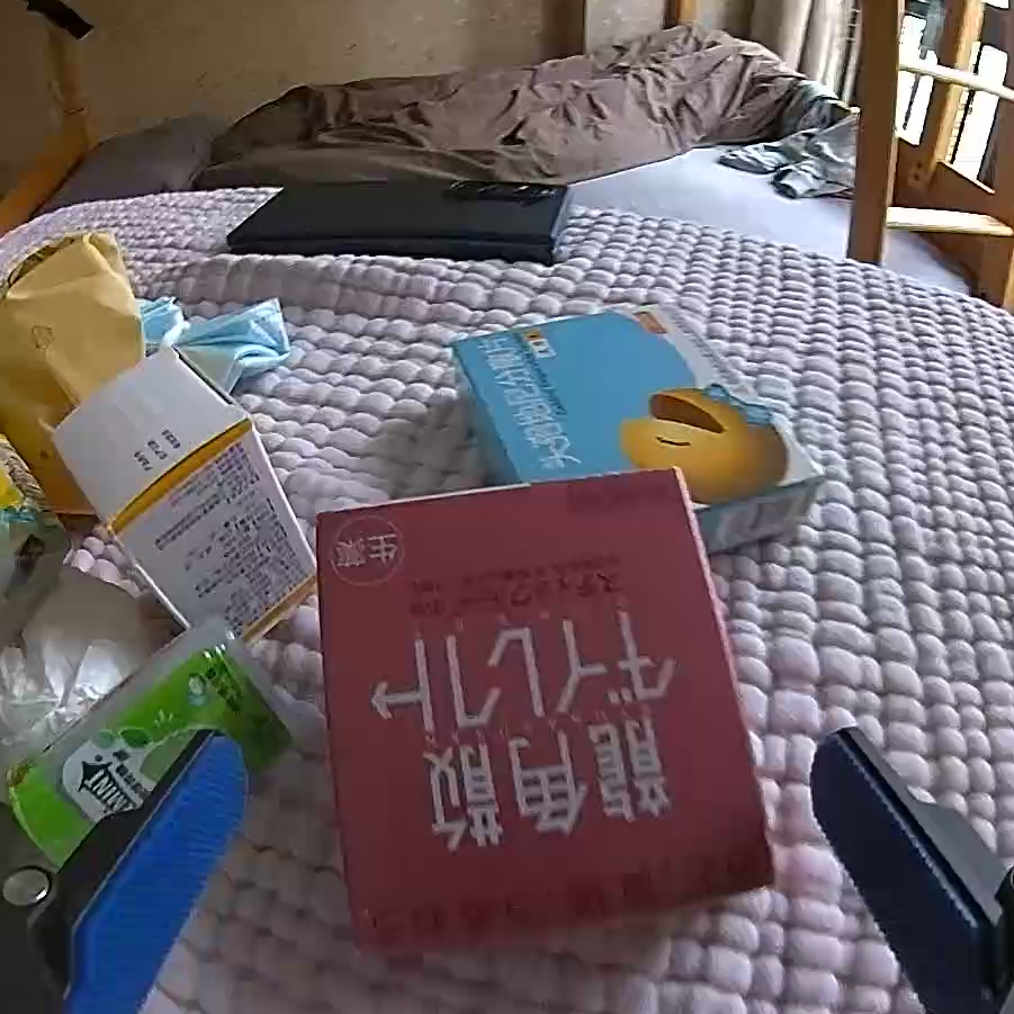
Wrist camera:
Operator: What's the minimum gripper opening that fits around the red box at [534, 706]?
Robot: 7.7 cm
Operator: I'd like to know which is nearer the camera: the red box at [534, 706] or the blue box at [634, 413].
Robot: the red box
